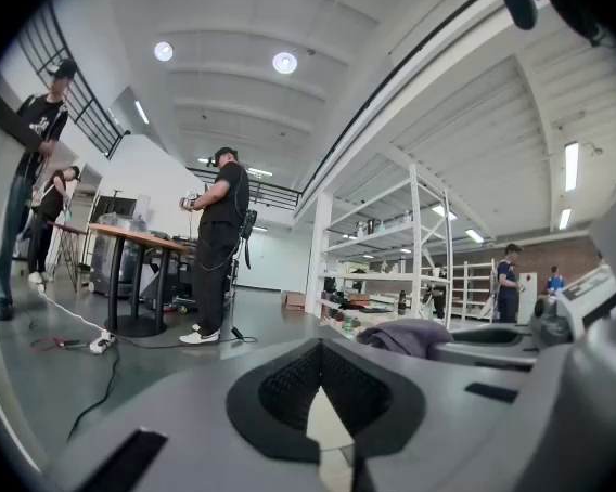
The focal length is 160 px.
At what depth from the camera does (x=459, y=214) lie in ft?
10.11

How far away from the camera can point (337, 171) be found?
2592 mm

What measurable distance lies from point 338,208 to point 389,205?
2185mm

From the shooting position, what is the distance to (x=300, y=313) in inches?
106.46

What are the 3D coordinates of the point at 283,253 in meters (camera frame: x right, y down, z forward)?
(-0.931, 0.265, 6.183)

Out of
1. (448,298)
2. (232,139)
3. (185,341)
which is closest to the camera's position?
(185,341)

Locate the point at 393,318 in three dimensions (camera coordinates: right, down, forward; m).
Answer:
(0.876, 0.741, 1.463)

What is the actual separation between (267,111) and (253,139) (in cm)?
147.6

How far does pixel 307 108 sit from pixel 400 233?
5.29m

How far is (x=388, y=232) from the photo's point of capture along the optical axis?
1.45 meters

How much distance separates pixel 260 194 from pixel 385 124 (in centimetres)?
488.4

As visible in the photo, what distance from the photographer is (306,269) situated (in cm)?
627.7

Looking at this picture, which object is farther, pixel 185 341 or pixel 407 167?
pixel 407 167

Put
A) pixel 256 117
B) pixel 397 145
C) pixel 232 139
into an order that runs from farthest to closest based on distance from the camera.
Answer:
pixel 232 139
pixel 256 117
pixel 397 145

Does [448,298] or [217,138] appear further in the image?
[217,138]

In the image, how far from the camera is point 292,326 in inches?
75.76

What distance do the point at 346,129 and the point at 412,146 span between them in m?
1.62

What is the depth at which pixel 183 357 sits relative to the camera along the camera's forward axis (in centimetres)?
79.8

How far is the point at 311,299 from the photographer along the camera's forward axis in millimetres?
2772

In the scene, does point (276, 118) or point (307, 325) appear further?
point (276, 118)

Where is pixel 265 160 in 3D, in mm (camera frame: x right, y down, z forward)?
(-1962, -3881, 6955)

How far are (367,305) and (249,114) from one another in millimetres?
6547

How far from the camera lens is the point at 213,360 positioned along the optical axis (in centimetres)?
86.8
